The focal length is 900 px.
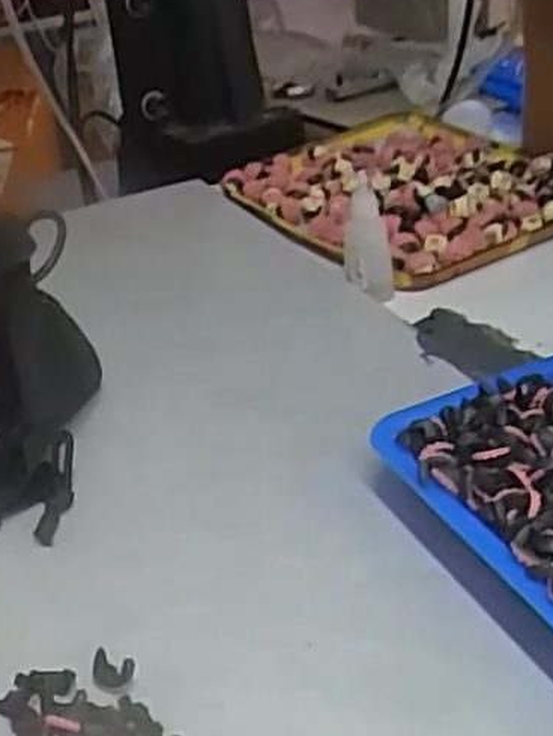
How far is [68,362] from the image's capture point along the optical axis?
463 millimetres

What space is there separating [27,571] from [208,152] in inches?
27.51

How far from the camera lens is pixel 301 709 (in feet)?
0.981

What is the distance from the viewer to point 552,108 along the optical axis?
67.7 centimetres

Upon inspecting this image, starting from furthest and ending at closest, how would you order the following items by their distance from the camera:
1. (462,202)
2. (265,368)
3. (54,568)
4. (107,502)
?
1. (462,202)
2. (265,368)
3. (107,502)
4. (54,568)

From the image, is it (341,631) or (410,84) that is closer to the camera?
(341,631)

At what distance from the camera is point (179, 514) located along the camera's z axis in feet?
1.311

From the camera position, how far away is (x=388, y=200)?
64.2 centimetres

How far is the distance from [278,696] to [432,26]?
0.942 m

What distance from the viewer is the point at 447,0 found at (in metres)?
1.069

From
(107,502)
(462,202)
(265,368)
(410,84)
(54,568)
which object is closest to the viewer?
(54,568)

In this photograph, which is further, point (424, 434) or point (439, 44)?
point (439, 44)

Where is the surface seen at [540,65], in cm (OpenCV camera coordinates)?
(18.2, -20.7, 64.0)

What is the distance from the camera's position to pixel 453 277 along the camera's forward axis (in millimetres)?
572

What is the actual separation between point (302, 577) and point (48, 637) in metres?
0.101

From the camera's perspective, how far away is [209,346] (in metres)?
0.544

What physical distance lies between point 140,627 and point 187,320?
27.0 centimetres

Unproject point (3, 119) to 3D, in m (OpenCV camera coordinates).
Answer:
(-0.551, -0.499, 1.881)

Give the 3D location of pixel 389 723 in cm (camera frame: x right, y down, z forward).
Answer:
(3.8, 11.9, 29.1)

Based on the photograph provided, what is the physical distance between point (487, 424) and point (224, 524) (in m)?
0.122

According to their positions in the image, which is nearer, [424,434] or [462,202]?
[424,434]

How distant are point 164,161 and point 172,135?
41 mm

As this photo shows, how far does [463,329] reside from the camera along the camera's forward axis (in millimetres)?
507
